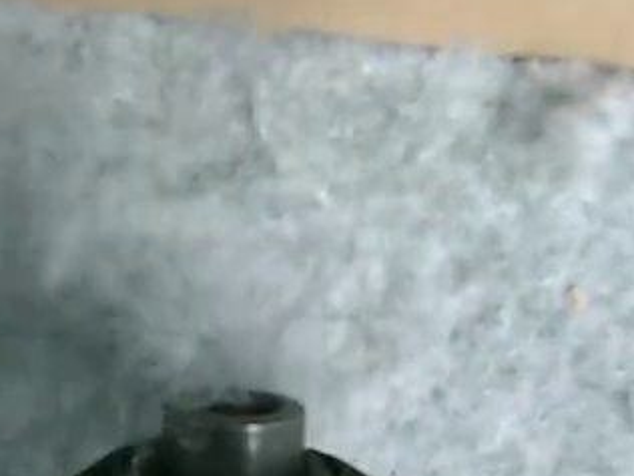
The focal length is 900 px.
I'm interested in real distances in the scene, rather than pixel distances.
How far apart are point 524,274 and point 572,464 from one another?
30mm

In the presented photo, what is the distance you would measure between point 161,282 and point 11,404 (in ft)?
0.093

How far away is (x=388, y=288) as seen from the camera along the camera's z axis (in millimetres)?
139

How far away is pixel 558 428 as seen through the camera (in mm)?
139

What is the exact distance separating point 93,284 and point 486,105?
68 mm

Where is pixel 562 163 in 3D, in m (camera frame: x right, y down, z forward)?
(0.039, -0.012, 0.147)

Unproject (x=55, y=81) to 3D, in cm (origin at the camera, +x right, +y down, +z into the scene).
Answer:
(-4.0, -2.4, 14.0)

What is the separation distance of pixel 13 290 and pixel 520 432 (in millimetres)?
80

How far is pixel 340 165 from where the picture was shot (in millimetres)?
142

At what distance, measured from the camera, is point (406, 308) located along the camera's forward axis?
139 mm

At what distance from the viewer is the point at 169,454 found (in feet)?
0.366

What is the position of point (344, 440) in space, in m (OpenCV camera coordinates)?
(0.004, 0.030, 0.134)

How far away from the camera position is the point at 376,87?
0.476ft

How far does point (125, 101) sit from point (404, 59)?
0.044m

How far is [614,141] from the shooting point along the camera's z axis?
0.148 meters

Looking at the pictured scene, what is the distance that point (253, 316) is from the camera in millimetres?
136

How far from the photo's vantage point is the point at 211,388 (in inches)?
5.25

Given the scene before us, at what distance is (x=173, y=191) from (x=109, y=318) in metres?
0.022
